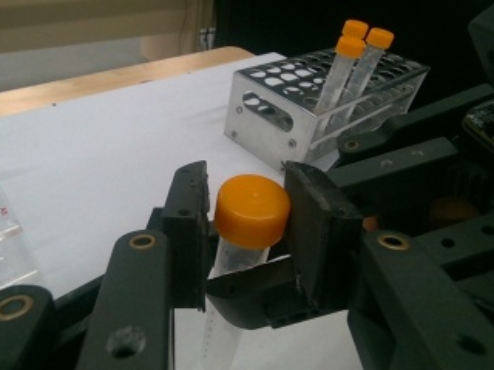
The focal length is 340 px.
Q1. open gripper how much for the orange cap @ (250, 216)? Round it.
A1. 2 centimeters

